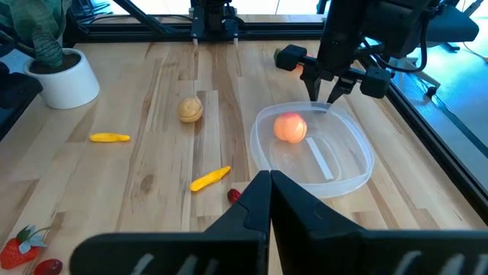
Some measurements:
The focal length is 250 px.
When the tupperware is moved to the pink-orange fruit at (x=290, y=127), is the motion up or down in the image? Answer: Up.
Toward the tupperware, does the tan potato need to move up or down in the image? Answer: Down.
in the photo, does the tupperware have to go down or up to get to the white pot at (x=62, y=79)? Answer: Up.
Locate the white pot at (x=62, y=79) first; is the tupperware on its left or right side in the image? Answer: Right.
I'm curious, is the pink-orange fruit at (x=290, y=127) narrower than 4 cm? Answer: No.
